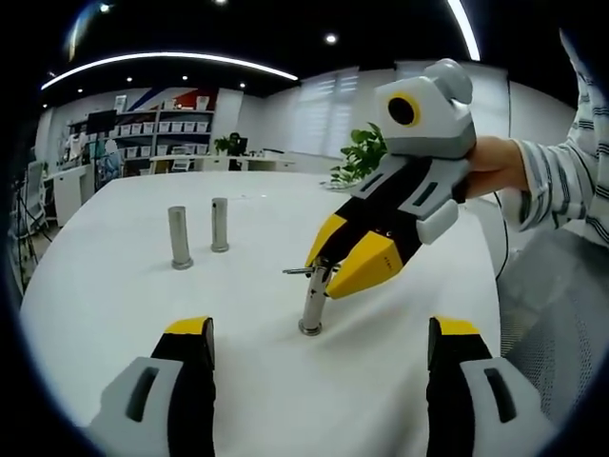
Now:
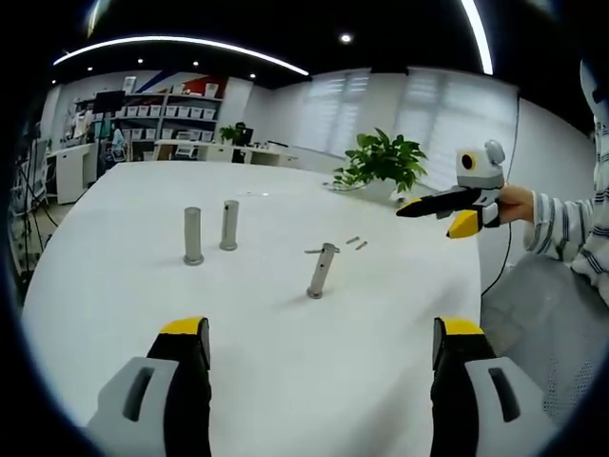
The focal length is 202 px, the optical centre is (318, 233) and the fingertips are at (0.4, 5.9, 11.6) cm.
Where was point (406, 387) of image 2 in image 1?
[414, 382]
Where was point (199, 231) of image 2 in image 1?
[186, 231]
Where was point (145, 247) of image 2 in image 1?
[134, 254]
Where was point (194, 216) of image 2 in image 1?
[178, 215]
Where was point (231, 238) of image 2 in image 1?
[222, 239]
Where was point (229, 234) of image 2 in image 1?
[220, 235]
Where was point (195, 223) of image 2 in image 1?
[180, 223]
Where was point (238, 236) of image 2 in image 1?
[229, 237]
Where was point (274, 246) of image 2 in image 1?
[268, 245]
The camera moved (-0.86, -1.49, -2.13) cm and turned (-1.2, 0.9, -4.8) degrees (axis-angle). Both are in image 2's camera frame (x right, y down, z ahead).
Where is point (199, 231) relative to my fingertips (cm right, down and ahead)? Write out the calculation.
Match in image 1: (186, 231)
Lens distortion: too large to triangulate
Estimated depth ~ 20.2 cm
Right of the camera ~ -13.5 cm
Down from the camera ~ -0.2 cm
From the fingertips = (right, down, depth) - fingertips = (-13.5, -0.2, 20.2) - (0.4, 5.9, 11.6) = (-13.9, -6.1, 8.6) cm
Would the fingertips close on that exact spot? no
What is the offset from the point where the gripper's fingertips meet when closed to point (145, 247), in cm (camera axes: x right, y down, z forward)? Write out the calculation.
Match in image 1: (134, 254)
Lens distortion: too large to triangulate
Estimated depth ~ 19.2 cm
Right of the camera ~ -22.8 cm
Down from the camera ~ 1.8 cm
From the fingertips = (right, down, depth) - fingertips = (-22.8, 1.8, 19.2) - (0.4, 5.9, 11.6) = (-23.2, -4.1, 7.6) cm
Would the fingertips close on that exact spot? no
